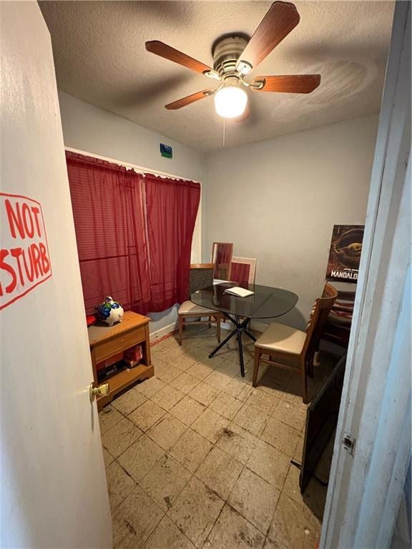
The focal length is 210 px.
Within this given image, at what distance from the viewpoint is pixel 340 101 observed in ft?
5.90

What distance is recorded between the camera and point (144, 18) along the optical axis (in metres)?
1.10

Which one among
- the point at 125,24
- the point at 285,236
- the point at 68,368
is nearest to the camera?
the point at 68,368

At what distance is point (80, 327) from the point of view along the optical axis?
0.76m

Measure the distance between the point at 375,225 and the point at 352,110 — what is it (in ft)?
7.44

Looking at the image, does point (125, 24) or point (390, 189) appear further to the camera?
point (125, 24)

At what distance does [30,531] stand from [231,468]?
1291 millimetres

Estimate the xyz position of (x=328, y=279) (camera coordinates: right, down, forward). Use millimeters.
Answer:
(1394, 53, 2398)

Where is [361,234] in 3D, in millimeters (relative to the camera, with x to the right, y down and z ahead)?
(1641, -419, 2227)

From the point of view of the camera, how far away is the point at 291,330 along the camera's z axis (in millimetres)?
2041

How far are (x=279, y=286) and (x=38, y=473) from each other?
2.68 metres

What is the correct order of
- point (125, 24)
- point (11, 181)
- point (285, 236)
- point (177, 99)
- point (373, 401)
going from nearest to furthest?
point (11, 181)
point (373, 401)
point (125, 24)
point (177, 99)
point (285, 236)

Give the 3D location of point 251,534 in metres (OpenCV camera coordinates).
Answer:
(0.22, 1.29, 1.04)

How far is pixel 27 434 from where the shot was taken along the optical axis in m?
0.39

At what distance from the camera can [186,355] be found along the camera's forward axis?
8.08 ft

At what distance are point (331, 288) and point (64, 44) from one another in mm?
2480

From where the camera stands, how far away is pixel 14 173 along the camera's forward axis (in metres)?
0.41

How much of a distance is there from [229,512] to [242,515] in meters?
0.07

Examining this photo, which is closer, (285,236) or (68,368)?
(68,368)

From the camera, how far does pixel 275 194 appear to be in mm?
2619

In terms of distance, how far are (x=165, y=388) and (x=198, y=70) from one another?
7.79 ft

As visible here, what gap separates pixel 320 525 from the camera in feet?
3.53

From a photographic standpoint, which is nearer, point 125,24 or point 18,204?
point 18,204
